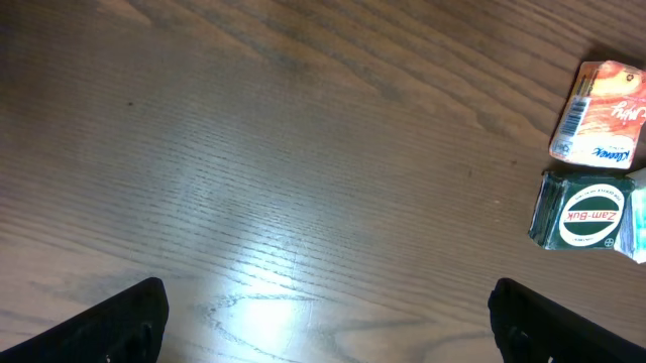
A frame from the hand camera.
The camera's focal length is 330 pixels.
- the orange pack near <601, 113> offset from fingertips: Right 20.0 cm, up 1.4 cm and forward 16.3 cm
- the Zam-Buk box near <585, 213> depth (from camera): 26.3 cm
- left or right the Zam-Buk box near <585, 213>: Right
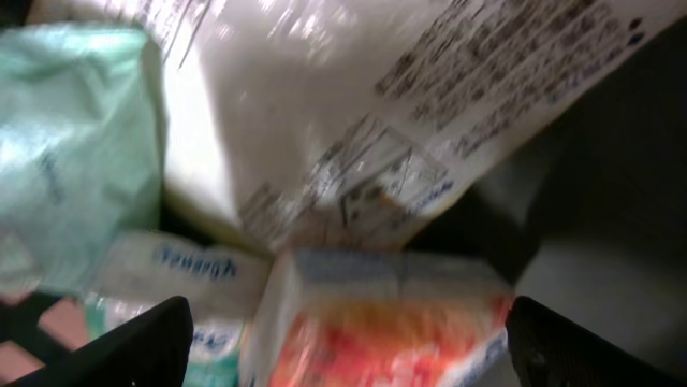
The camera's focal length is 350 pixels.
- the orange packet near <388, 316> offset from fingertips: Right 1.1 cm, up 0.9 cm and back 0.9 cm
